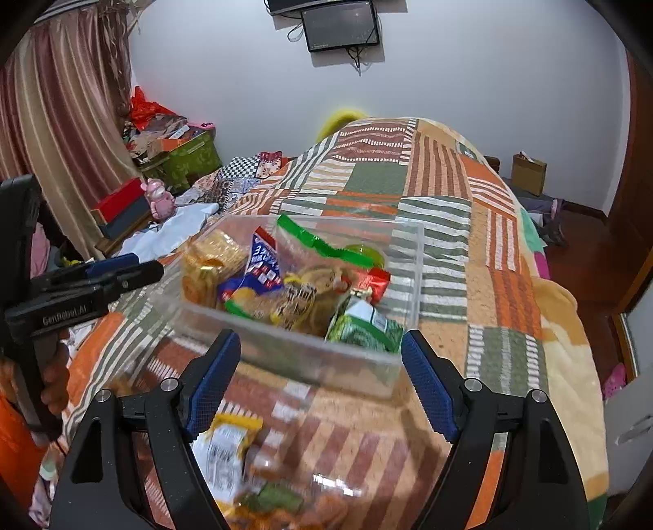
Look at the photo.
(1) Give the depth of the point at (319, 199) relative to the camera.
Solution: From the look of it, the point at (319, 199) is 42.1 centimeters from the camera.
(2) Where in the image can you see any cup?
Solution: I'd need a view that shows the cup, and this one doesn't.
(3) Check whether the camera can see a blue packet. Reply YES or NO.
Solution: YES.
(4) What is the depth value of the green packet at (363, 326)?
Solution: Seen from the camera, the green packet at (363, 326) lies at a depth of 18.2 centimeters.
